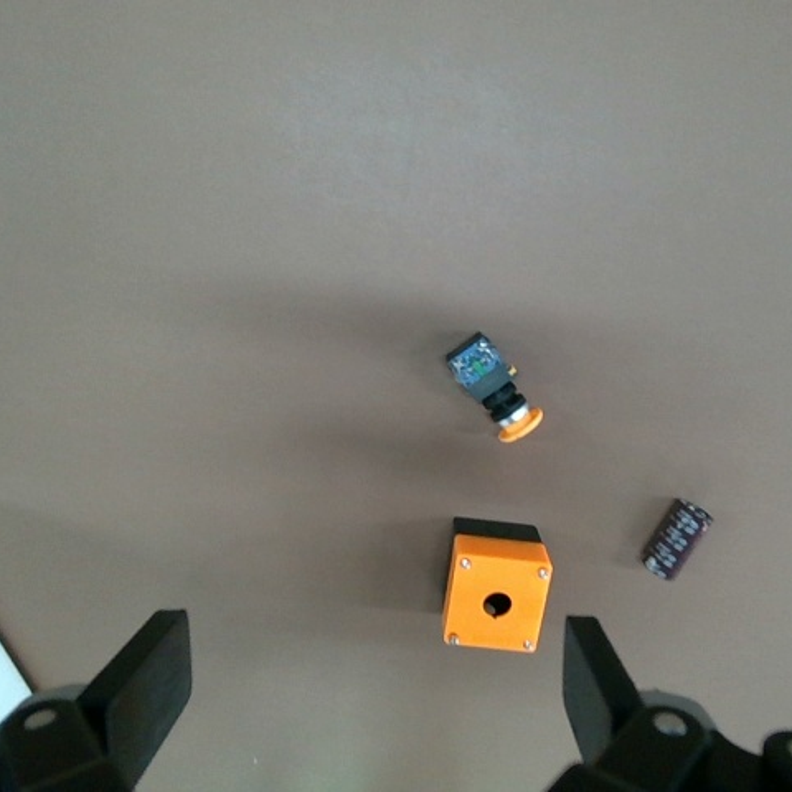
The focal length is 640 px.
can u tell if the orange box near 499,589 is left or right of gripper From what I can see, right.
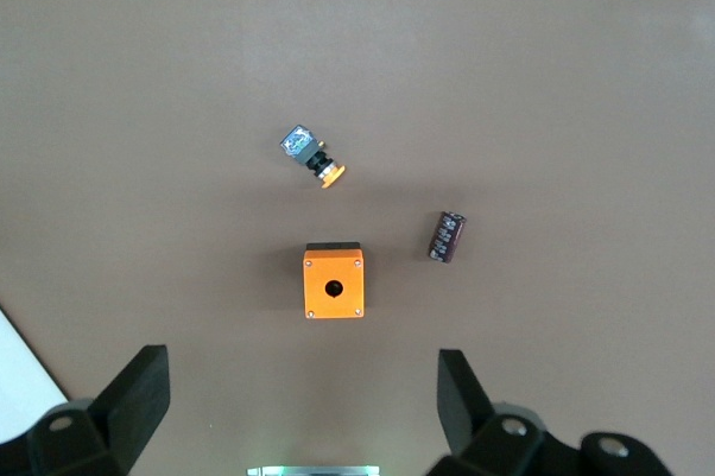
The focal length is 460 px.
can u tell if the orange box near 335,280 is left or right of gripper From what I can see, right.
